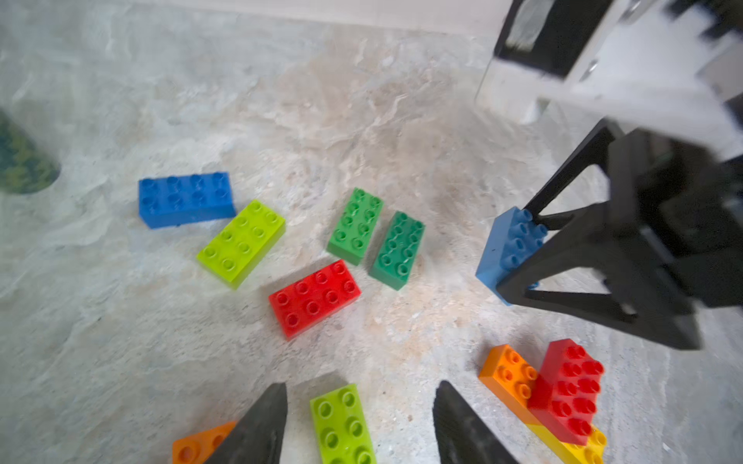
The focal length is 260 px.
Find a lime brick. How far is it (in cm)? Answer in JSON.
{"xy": [240, 241], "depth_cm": 19.5}
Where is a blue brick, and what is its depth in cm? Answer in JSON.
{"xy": [185, 198], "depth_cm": 20.0}
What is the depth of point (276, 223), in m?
0.209
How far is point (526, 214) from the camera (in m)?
0.194
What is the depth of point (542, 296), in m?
0.156
